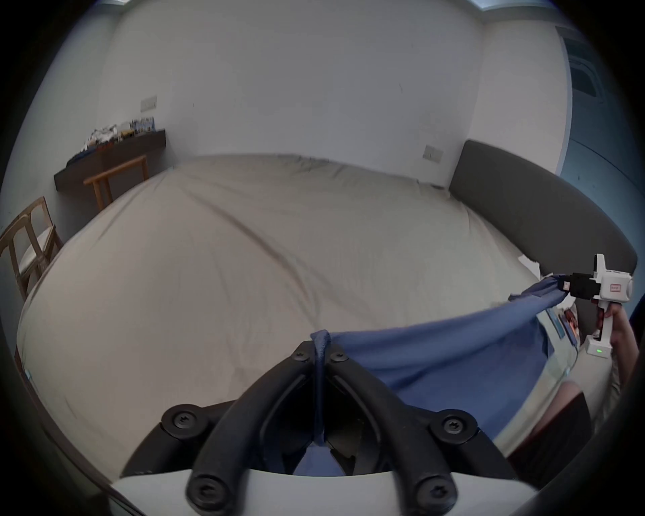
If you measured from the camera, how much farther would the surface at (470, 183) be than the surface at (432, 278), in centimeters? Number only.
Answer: 68.8
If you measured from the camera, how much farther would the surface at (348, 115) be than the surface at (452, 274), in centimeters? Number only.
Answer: 60.0
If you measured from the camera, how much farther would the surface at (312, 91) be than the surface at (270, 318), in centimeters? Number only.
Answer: 63.8
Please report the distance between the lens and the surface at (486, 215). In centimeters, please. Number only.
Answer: 94.6
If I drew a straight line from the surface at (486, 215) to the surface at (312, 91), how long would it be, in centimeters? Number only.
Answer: 137.3
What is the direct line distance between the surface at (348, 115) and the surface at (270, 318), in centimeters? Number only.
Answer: 128.4
